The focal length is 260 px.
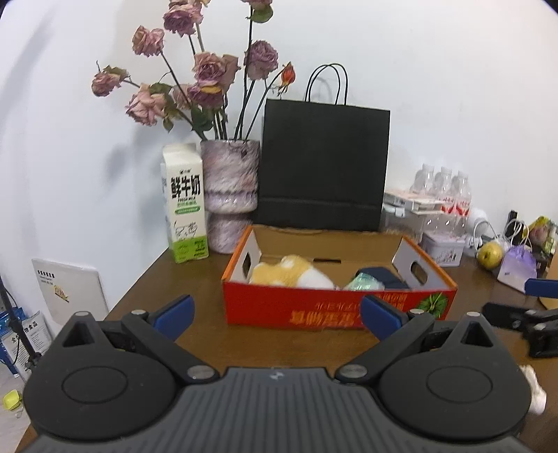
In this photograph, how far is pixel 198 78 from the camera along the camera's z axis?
351mm

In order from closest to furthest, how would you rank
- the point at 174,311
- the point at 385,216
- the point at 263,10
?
the point at 174,311, the point at 263,10, the point at 385,216

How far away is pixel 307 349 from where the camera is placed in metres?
0.30

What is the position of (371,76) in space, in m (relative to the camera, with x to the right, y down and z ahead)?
(0.230, -0.381, 0.521)

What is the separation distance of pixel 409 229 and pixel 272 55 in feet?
1.49

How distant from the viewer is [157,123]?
1.878 ft

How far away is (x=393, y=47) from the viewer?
1.600ft

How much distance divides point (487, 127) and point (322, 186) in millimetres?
572

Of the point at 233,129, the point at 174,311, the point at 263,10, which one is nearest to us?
the point at 174,311

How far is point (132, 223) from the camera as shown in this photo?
2.165ft

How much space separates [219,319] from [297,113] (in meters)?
0.39

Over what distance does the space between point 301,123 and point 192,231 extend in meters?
0.30

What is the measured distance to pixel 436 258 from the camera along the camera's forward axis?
0.52 meters

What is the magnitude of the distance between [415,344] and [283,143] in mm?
464

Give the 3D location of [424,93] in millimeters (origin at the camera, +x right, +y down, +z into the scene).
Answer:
(380, -359, 524)

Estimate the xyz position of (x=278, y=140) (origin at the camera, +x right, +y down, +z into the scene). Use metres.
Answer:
(0.002, -0.179, 0.484)

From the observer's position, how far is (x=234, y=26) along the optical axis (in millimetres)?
486

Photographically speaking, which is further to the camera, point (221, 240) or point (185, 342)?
point (221, 240)

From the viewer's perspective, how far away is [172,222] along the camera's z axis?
0.47 metres

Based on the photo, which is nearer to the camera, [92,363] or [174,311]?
[92,363]

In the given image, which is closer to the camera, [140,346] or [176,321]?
[140,346]

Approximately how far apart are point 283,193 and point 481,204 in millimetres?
616

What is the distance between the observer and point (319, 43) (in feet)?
1.64
